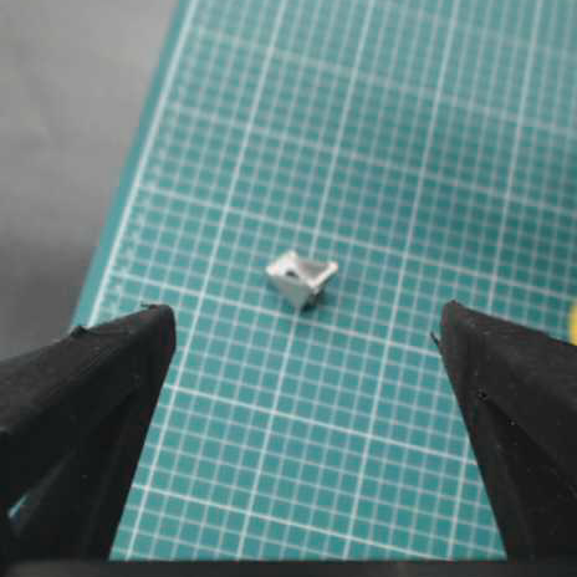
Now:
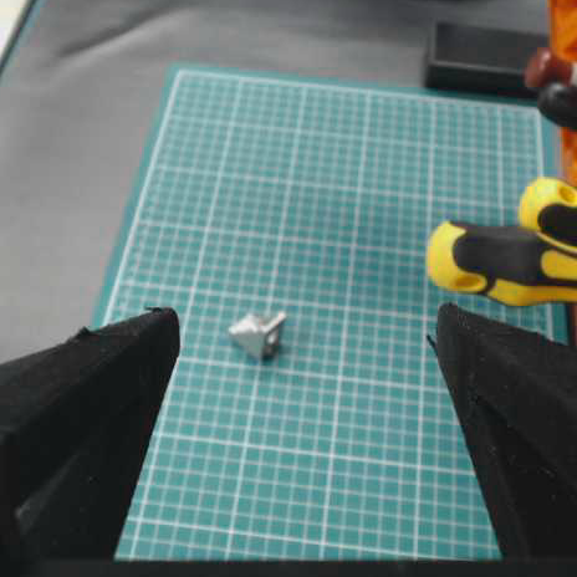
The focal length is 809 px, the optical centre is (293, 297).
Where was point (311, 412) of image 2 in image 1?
[351, 380]
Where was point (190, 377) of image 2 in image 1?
[216, 321]
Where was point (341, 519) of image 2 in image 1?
[371, 510]
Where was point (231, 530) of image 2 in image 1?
[249, 511]
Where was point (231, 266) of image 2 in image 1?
[274, 182]
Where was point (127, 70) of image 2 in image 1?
out of view
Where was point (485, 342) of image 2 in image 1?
on the gripper
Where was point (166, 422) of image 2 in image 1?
[183, 374]
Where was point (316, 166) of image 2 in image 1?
[389, 55]
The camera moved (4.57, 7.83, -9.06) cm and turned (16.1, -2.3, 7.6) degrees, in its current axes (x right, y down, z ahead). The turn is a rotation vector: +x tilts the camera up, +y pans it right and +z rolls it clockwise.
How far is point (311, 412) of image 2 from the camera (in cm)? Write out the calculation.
Match in image 1: (351, 380)
Lens distortion: small
With the camera's turn undone = (351, 380) rotated by (-16.1, 2.3, -7.6) degrees = (416, 612)
Disparity in y = 612 − 412 = 200 px
Pixels from centre = 612 − 297 = 315 px
Depth = (focal length × move down − pixels from centre × move ahead) / disparity = (809 × 7.83 − 315 × (-9.06)) / 200 = (6334.47 − (-2853.9)) / 200 = 9188.37 / 200 = 45.9 cm
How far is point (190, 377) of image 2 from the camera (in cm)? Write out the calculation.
Match in image 1: (216, 321)
Lens distortion: small
With the camera's turn undone = (216, 321) rotated by (-16.1, 2.3, -7.6) degrees = (265, 564)
Disparity in y = 564 − 377 = 187 px
Pixels from centre = 564 − 297 = 267 px
Depth = (focal length × move down − pixels from centre × move ahead) / disparity = (809 × 7.83 − 267 × (-9.06)) / 187 = (6334.47 − (-2419.02)) / 187 = 8753.49 / 187 = 46.8 cm
